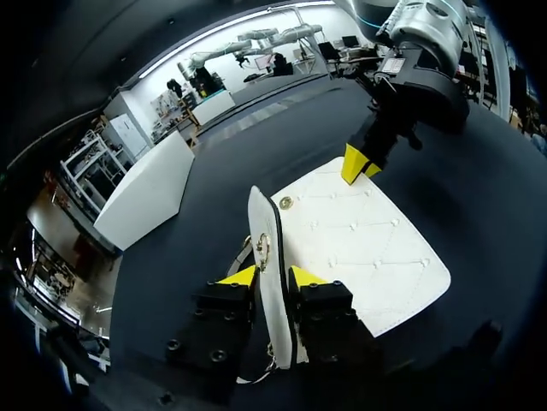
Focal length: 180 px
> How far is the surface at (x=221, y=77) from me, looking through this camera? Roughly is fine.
~152in
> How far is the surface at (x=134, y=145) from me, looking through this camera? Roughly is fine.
~125in
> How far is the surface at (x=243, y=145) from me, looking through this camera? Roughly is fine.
~22in
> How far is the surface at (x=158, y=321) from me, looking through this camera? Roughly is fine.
~9in
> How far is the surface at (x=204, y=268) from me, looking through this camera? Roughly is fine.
~11in
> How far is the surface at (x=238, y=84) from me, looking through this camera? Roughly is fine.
~163in
